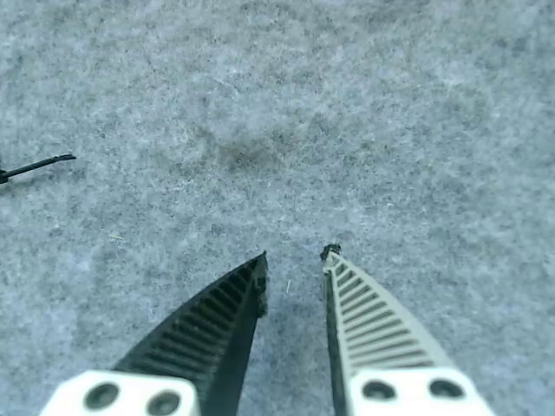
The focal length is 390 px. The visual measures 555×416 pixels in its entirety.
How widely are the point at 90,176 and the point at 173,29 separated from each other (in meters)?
0.064

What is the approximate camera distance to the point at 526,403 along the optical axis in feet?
0.387

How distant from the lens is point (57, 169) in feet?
0.507

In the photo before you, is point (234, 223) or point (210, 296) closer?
point (210, 296)

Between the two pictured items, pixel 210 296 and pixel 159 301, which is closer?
pixel 210 296

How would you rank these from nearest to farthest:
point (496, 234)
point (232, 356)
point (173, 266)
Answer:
point (232, 356), point (496, 234), point (173, 266)

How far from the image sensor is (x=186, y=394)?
7.2 centimetres

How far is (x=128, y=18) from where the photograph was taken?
15.1 centimetres

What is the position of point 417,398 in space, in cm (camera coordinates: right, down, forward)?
(2.4, 3.3, 6.7)

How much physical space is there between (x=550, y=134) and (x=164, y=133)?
12.9 centimetres

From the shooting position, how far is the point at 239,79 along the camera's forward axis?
0.463 feet

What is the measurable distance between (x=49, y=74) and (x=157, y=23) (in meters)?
0.049

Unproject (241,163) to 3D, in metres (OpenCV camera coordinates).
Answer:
(-0.013, -0.016, 0.140)

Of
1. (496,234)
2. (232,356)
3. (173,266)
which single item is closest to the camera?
(232,356)

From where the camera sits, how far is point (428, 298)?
0.412ft

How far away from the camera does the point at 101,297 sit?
0.148m

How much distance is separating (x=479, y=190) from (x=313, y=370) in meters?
0.080

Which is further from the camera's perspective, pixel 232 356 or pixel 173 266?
pixel 173 266

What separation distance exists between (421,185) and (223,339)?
79 millimetres

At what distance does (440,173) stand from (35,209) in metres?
0.151

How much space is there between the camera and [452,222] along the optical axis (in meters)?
0.126

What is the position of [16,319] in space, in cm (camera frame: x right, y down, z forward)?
(-10.4, 4.5, 15.6)

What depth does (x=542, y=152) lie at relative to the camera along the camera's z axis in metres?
0.122
